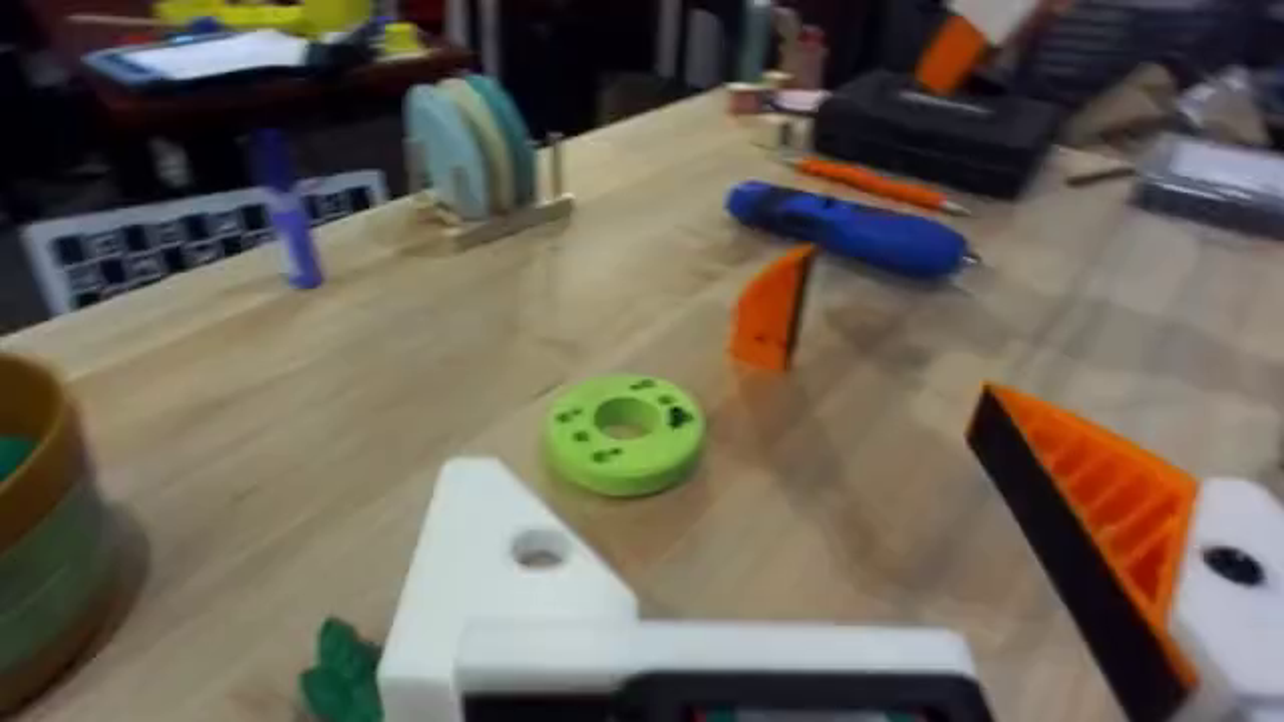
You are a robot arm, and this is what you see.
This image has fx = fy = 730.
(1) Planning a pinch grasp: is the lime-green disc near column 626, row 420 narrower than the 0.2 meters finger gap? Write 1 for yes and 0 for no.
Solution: 1
